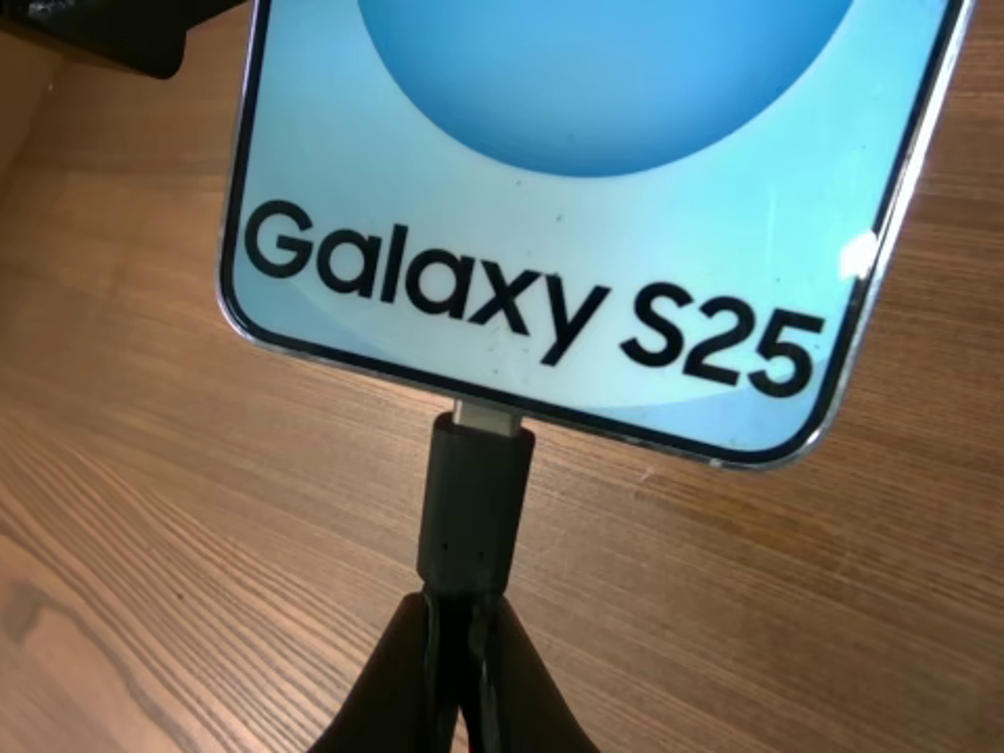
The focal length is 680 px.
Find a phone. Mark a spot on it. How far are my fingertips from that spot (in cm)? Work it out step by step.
Where the fingertips would meet: at (456, 623), depth: about 9.5 cm
Phone: at (569, 197), depth: about 7.1 cm
Forward = object depth - fingertip depth = 7.1 - 9.5 = -2.4 cm
Right of the fingertips: about 1.2 cm
Down from the fingertips: about -5.3 cm
Distance = sqrt(forward^2 + right^2 + down^2) = sqrt((-2.4)^2 + 1.2^2 + (-5.3)^2) = 5.9 cm
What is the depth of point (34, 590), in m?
0.512
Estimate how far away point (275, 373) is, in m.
0.455
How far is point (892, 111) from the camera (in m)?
0.063
